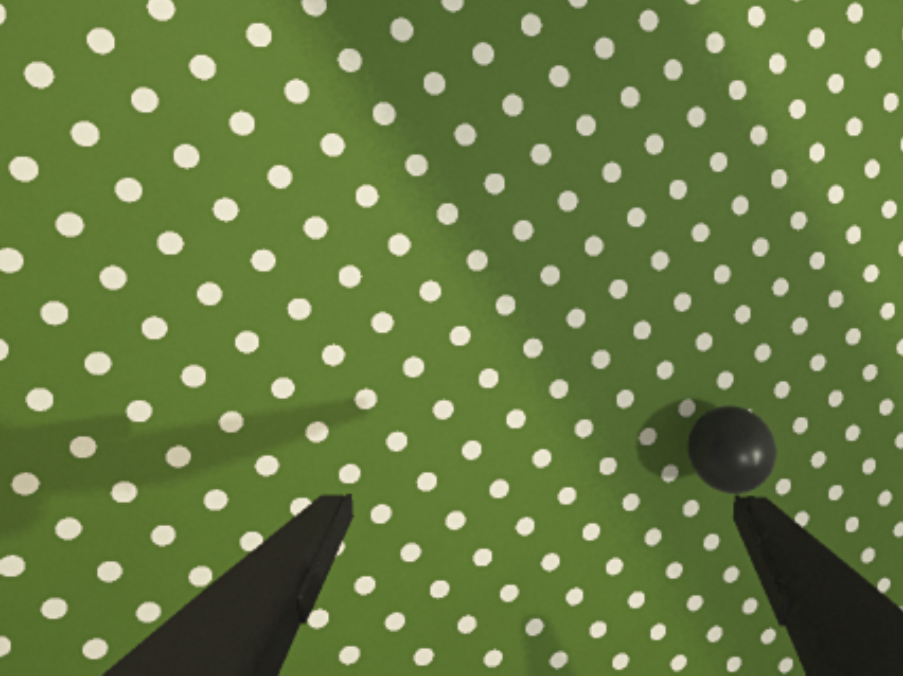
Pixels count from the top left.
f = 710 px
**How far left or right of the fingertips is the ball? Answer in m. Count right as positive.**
0.058

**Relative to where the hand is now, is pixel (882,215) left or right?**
right

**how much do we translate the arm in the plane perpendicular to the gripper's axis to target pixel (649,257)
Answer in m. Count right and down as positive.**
0.034, -0.027

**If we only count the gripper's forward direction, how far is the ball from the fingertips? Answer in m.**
0.073

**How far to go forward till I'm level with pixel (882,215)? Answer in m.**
0.122

